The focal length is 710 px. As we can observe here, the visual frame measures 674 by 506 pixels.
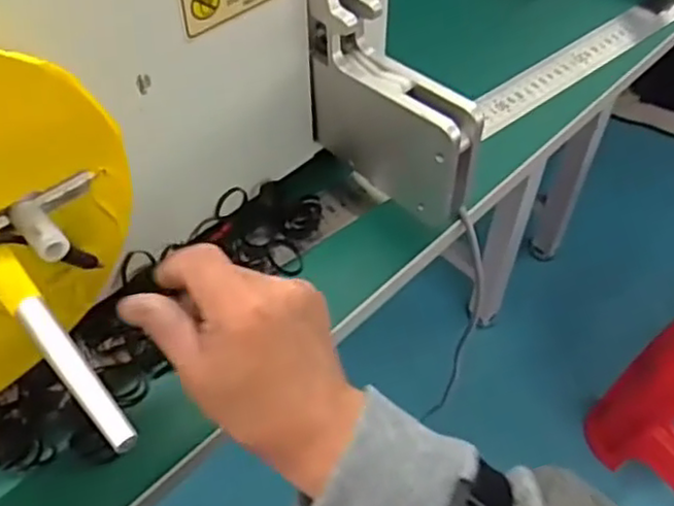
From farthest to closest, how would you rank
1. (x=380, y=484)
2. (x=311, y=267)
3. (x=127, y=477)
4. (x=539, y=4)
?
(x=539, y=4)
(x=311, y=267)
(x=127, y=477)
(x=380, y=484)

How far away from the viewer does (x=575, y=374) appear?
143.1 centimetres

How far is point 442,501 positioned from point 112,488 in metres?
0.197

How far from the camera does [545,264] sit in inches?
56.85

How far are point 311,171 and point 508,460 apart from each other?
1120 millimetres

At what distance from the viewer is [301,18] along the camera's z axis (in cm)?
43.0

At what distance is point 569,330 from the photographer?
4.696 ft

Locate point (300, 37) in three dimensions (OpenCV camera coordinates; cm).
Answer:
(-2.3, -13.7, 44.2)

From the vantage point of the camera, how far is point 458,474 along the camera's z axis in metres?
0.323

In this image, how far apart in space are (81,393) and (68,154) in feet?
0.351

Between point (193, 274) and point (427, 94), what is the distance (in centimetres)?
18.9

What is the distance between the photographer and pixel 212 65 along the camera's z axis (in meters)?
0.398

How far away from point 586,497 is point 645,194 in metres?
1.155

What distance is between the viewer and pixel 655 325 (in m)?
1.334

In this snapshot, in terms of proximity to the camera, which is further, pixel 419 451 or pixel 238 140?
pixel 238 140

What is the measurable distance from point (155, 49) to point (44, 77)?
103mm

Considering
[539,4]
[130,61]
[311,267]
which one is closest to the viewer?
[130,61]

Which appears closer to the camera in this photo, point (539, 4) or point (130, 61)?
point (130, 61)

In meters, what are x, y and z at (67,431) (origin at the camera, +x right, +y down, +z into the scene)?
(-0.150, 0.098, 0.409)

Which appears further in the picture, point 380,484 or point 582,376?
point 582,376

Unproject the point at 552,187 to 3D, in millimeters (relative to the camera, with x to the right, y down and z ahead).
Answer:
(394, -122, 1287)

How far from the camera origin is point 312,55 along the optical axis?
460 mm

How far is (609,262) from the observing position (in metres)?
1.371
